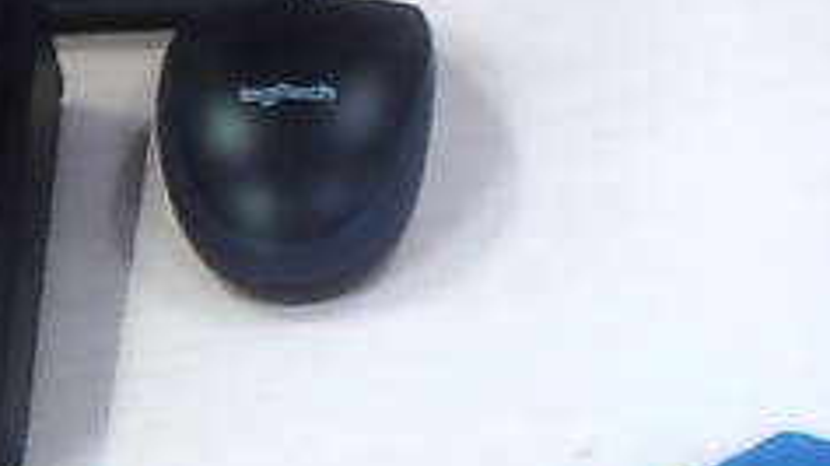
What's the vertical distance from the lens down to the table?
211 millimetres
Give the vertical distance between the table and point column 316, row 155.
30 millimetres
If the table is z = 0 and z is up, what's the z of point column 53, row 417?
0 millimetres
